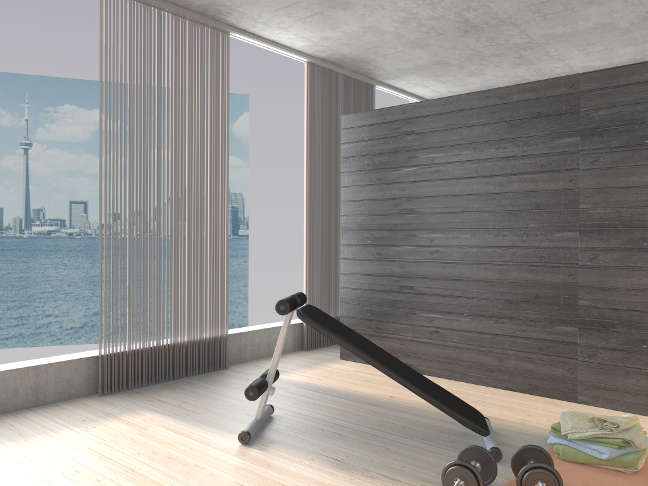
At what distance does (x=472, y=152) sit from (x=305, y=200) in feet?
5.72

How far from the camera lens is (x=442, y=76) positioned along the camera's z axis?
588cm

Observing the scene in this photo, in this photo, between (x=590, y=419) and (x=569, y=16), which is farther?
(x=569, y=16)

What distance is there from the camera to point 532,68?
5564 millimetres

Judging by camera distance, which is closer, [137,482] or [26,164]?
[137,482]

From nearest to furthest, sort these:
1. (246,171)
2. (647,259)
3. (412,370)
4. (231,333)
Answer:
(412,370) < (647,259) < (231,333) < (246,171)

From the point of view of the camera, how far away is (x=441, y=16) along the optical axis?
14.1ft

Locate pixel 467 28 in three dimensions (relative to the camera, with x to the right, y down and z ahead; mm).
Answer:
(1164, -1733, 4539)

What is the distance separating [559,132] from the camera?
3718mm

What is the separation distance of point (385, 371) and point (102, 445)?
1.49 metres

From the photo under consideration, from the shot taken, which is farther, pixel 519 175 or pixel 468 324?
pixel 468 324

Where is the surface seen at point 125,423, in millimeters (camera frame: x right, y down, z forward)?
(-1136, 1031, 3214)

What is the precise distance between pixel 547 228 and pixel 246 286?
3118 centimetres

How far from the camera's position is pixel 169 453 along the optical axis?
2765mm

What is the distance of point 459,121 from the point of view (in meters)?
4.18

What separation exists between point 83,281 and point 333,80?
95.6 feet

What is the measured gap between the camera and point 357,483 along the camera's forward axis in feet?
7.98

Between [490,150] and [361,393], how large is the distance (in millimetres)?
1948

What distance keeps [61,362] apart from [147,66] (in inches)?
82.9

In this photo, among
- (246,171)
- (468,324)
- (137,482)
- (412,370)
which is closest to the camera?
(137,482)

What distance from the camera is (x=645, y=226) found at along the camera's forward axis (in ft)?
11.1

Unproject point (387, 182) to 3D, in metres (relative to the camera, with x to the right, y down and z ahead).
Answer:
(0.52, -0.50, 4.60)

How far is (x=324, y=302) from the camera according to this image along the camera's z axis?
216 inches
